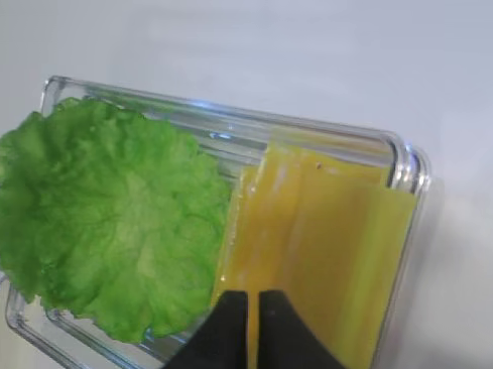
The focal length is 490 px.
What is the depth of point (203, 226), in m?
0.245
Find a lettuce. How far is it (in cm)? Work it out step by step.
Location: (102, 212)
Opposite edges: (69, 309), (134, 111)
Size in pixels = sqrt((134 - 69)^2 + (309 - 111)^2) = 208 px
Real size: about 11.4 cm
Depth = focal length * real size / size in pixels = 490 * 11.4 / 208 = 26.9 cm
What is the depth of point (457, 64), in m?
0.207
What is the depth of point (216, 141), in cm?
25.2
